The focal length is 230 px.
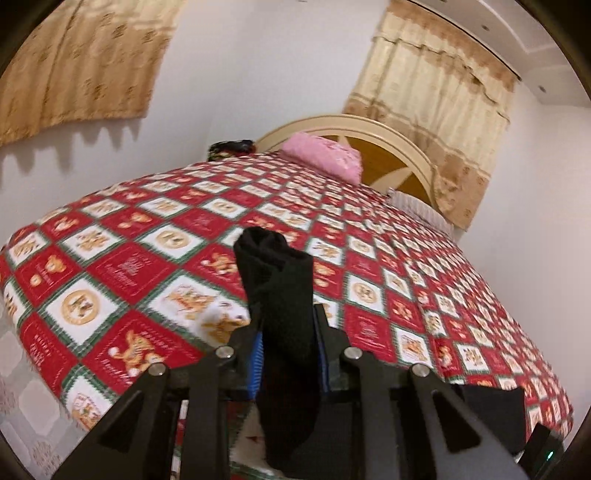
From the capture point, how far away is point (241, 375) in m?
0.068

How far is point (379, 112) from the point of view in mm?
1495

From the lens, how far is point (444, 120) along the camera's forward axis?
1364 mm

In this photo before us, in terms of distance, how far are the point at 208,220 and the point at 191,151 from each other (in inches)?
66.15

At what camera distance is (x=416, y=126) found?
58.33 inches

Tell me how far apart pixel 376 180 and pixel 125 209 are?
1797 millimetres

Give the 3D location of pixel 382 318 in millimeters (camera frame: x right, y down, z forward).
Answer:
(164, 115, 359)

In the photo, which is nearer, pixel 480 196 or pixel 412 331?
pixel 412 331

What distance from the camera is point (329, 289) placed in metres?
0.379

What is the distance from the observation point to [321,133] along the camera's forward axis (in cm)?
165.7

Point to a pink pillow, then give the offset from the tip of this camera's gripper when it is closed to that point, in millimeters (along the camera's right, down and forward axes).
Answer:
(325, 155), offset (242, -672, 1252)

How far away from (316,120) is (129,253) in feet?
5.899

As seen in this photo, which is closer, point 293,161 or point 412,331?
point 412,331

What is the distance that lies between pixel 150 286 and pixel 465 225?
7.622 ft

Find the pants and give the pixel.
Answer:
(281, 288)

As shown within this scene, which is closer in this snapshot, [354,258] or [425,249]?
[354,258]

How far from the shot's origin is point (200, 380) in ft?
0.197

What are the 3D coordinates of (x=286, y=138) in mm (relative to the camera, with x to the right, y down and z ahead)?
(-18, -954, 1730)

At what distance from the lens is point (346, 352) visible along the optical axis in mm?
75
